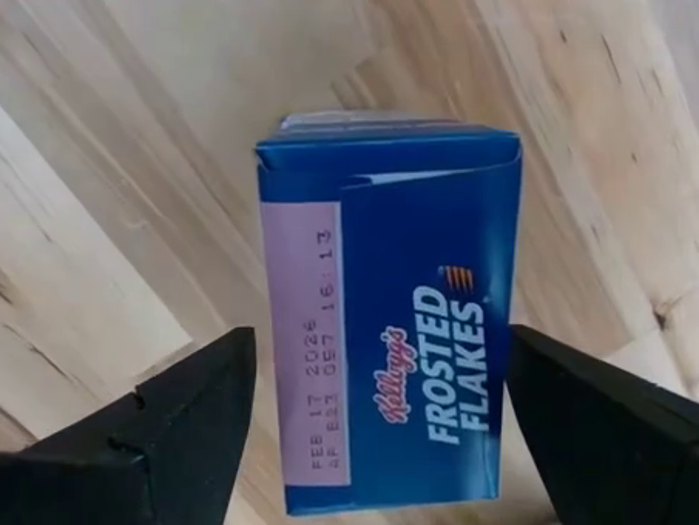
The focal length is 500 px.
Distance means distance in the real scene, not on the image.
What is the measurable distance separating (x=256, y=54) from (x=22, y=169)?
0.326ft

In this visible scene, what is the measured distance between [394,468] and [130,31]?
6.65 inches

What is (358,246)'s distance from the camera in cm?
8.6

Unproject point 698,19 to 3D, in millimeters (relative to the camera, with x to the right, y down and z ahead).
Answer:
(133, -93, 192)

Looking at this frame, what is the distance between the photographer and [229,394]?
0.287 ft

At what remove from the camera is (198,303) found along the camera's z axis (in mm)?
210

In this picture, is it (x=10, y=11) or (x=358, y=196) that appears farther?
(x=10, y=11)

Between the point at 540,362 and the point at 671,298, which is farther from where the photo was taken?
the point at 671,298

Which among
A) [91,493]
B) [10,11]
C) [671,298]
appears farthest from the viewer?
[671,298]

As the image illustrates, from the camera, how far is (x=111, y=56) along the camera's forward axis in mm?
177

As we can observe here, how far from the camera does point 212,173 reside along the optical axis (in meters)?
0.194

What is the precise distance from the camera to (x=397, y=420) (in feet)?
0.312

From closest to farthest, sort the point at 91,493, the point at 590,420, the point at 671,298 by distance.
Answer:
the point at 91,493 → the point at 590,420 → the point at 671,298

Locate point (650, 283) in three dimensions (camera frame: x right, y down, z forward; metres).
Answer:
(0.135, 0.009, 0.227)

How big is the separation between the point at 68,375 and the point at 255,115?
13.9 cm

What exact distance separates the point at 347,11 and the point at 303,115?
0.131 feet

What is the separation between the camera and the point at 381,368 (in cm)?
9.2

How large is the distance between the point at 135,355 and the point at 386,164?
175mm

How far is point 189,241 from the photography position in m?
0.201

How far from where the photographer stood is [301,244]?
85mm

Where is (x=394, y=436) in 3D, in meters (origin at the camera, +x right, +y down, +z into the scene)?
(0.009, 0.033, 0.096)

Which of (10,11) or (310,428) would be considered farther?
(10,11)

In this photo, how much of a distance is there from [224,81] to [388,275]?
130 mm
